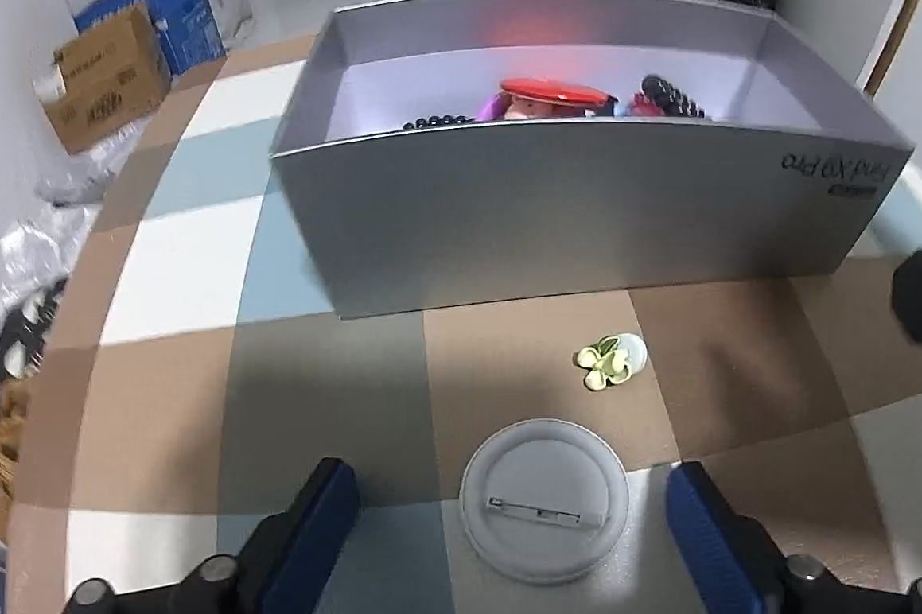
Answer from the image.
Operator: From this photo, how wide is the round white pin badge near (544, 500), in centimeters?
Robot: 4.2 centimeters.
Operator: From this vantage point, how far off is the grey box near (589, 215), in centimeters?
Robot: 12.1 centimeters.
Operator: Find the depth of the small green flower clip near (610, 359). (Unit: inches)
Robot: 5.1 inches.
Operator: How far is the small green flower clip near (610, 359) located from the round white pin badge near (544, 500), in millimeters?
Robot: 41 millimeters.
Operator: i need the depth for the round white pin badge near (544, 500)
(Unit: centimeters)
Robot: 11.6 centimeters.
